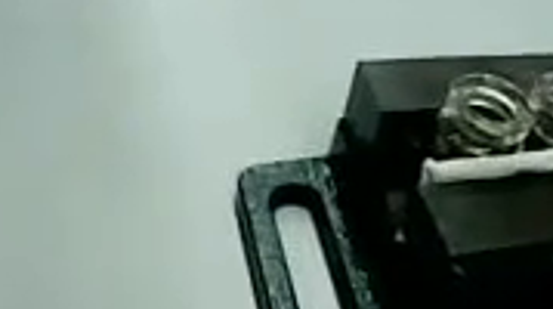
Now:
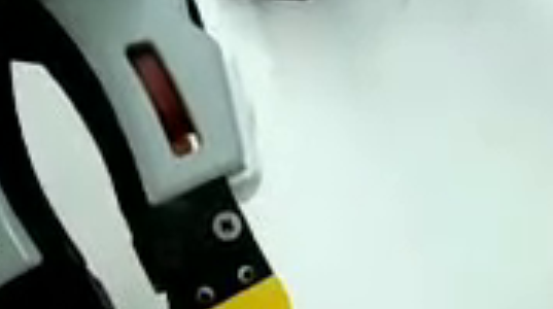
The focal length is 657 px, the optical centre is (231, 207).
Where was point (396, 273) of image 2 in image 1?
[245, 52]
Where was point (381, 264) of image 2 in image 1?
[228, 43]
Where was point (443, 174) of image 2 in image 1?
out of view
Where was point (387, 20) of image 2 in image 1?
out of view
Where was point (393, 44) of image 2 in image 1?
out of view
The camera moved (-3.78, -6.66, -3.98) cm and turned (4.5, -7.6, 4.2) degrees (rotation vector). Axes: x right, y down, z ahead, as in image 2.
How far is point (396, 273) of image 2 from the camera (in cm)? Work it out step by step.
Same point in image 1: (245, 52)
Lens distortion: small
Corrected for the turn = (245, 52) rotated by (-4.5, 7.6, -4.2) degrees = (322, 100)
Shift in y = 100 - 273 = -173 px
Pixels from centre = 100 - 207 = -107 px
Depth = (focal length * move down - pixels from centre * move ahead) / shift = (657 * (-6.66) - (-107) * (-3.98)) / (-173) = (-4375.62 - 425.86) / (-173) = -4801.48 / (-173) = 27.8 cm
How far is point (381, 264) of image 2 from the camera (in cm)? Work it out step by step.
Same point in image 1: (228, 43)
Lens distortion: small
Corrected for the turn = (228, 43) rotated by (-4.5, 7.6, -4.2) degrees = (305, 93)
Shift in y = 93 - 264 = -171 px
Pixels from centre = 93 - 207 = -114 px
Depth = (focal length * move down - pixels from centre * move ahead) / shift = (657 * (-6.66) - (-114) * (-3.98)) / (-171) = (-4375.62 - 453.72) / (-171) = -4829.34 / (-171) = 28.2 cm
